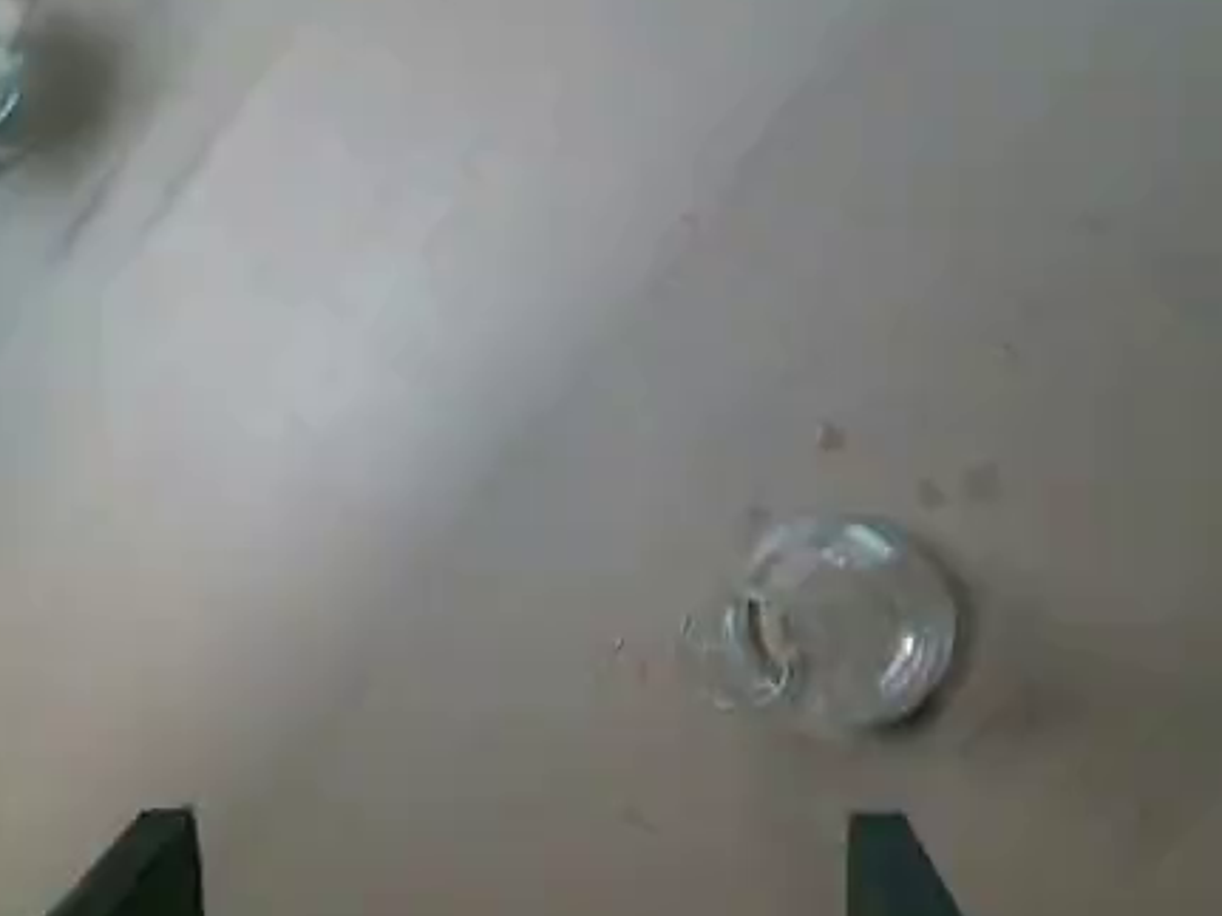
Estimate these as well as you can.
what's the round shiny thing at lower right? It looks like a clear glass or plastic vessel with a narrower neck or opening on its left, but I can't tell exactly what kind.
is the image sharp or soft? Soft and a bit blurry
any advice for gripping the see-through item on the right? Grip gently, it may be fragile
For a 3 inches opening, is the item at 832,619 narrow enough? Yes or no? no
